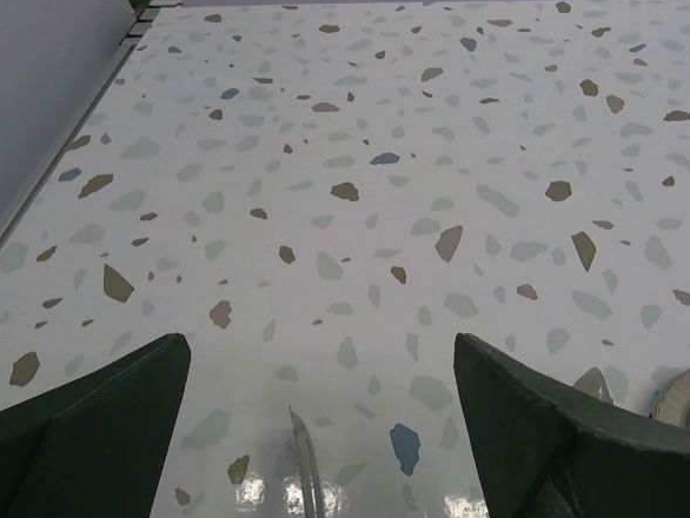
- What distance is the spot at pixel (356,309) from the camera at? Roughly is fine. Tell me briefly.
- I'd estimate 240 millimeters.
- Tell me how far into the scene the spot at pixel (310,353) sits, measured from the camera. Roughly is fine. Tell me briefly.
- 227 millimeters, roughly.
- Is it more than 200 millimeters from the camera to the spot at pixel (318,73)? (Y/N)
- Y.
